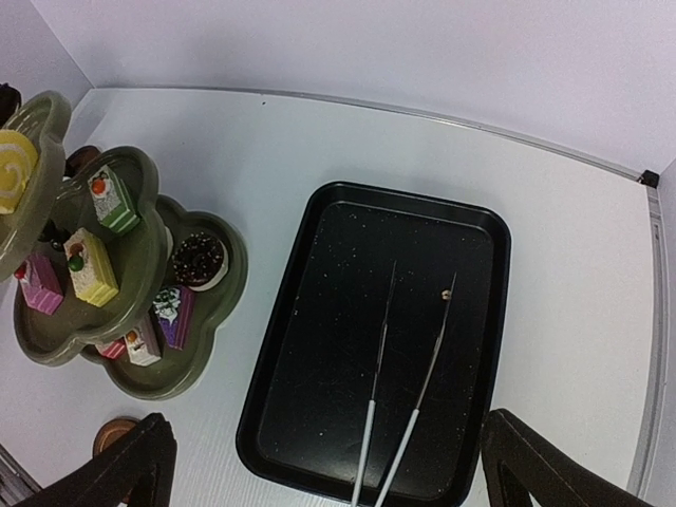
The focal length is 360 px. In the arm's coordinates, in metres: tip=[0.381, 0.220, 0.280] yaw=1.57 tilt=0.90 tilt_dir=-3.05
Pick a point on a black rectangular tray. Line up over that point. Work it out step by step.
Black rectangular tray: at (301, 425)
Spot straight below the gripper: (360, 418)
Offset right in the picture ≈ -0.062 m
Offset up in the picture ≈ -0.006 m
Picture right, in the arm's axes = (cos(yaw), sin(yaw)) = (cos(1.57), sin(1.57)) = (0.001, 1.000)
Picture up, in the arm's axes = (-sin(yaw), cos(yaw)) = (-1.000, 0.001)
Move = offset right × picture right + offset up × picture up = -0.062 × (0.001, 1.000) + (-0.006) × (-1.000, 0.001) = (0.006, -0.062) m
Target = tip + move = (0.381, 0.220) + (0.006, -0.062) = (0.387, 0.158) m
Length of the move = √(0.006² + (-0.062)²) = 0.062 m
Lined up before the move (within 0.02 m)? 0.062 ≥ 0.02, so no
